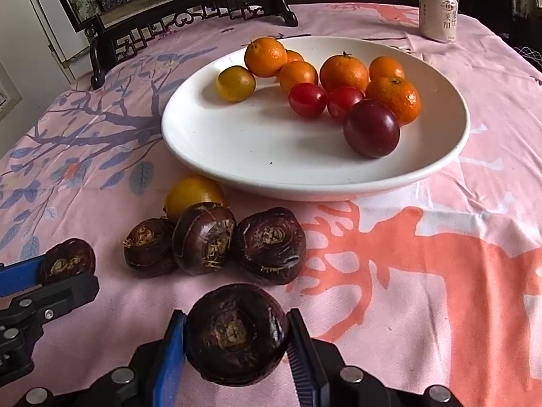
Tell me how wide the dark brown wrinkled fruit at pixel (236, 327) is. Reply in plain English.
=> The span of the dark brown wrinkled fruit at pixel (236, 327) from edge to edge is 3.6 cm.
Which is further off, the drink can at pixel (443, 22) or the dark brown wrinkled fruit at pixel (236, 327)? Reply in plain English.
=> As for the drink can at pixel (443, 22) and the dark brown wrinkled fruit at pixel (236, 327), the farther away is the drink can.
